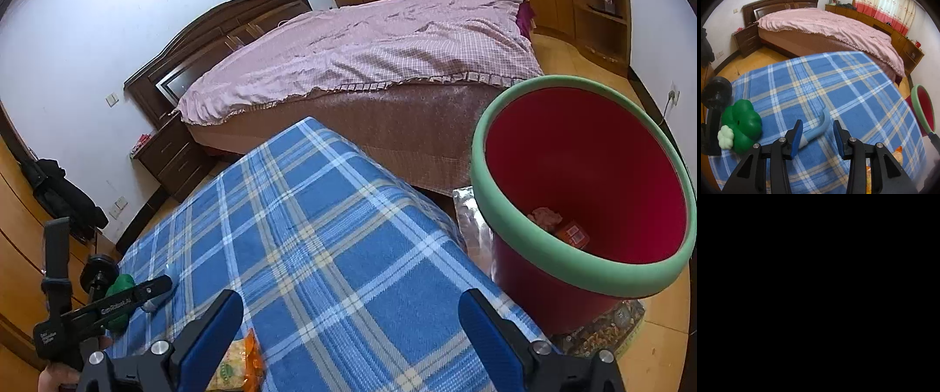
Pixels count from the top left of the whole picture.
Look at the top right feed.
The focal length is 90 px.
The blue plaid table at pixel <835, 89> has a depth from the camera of 0.176 meters.
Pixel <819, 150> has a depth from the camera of 0.117 meters.
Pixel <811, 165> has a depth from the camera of 0.103 meters.
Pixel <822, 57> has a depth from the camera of 0.228 meters.
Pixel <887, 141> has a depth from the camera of 0.127 meters.
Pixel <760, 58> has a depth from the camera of 1.064 meters.
